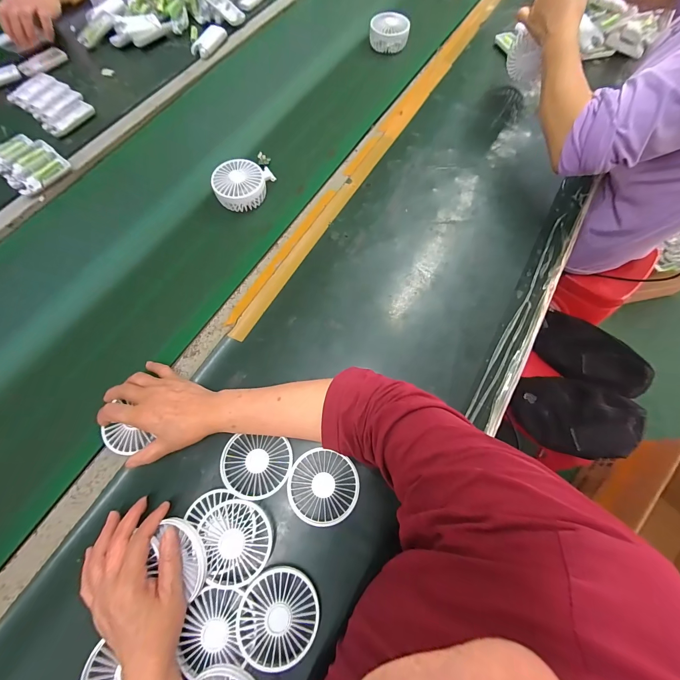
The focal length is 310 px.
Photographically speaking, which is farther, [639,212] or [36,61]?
[36,61]

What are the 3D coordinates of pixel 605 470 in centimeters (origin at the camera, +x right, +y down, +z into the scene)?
(83.0, 40.8, 98.1)

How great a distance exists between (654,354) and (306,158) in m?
1.471

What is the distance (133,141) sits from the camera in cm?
63.9

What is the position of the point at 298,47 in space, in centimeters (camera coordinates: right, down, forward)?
(-9.5, -67.8, 72.6)

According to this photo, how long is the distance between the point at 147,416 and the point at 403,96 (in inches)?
30.41

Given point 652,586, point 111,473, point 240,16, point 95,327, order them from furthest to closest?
point 240,16
point 95,327
point 111,473
point 652,586

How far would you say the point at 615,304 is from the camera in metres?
0.782

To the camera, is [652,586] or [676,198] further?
[676,198]

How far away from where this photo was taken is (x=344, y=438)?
1.238 feet

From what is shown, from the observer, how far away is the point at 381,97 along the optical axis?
0.671 meters

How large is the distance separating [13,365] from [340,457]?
1.620 ft

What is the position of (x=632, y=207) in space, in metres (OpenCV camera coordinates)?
(0.559, -0.253, 0.599)

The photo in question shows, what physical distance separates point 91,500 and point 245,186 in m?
0.511

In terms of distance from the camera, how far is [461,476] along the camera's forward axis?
0.719ft

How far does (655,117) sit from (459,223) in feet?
0.875

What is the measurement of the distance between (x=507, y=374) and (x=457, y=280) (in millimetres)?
168

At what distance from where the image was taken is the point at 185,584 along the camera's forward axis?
34.0cm

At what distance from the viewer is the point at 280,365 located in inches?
18.27

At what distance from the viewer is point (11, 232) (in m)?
0.550

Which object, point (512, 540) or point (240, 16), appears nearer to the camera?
point (512, 540)

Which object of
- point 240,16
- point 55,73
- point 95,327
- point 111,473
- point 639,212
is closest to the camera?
point 111,473

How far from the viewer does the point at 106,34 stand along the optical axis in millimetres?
728
